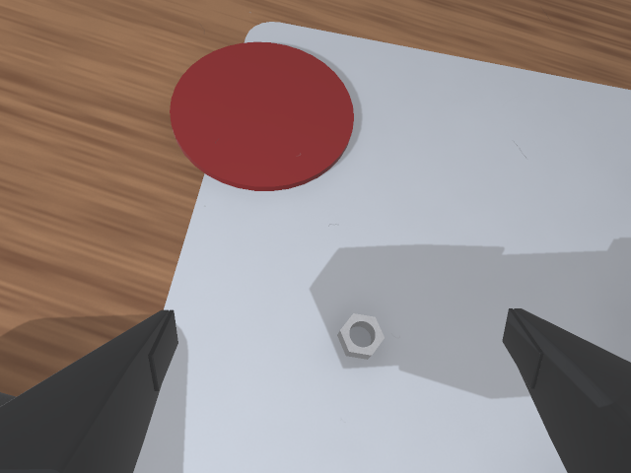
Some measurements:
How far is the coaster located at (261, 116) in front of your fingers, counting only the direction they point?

118 millimetres

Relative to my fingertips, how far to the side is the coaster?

34 millimetres to the left

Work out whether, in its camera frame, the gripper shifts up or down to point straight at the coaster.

Up

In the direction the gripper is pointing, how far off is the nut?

37 millimetres

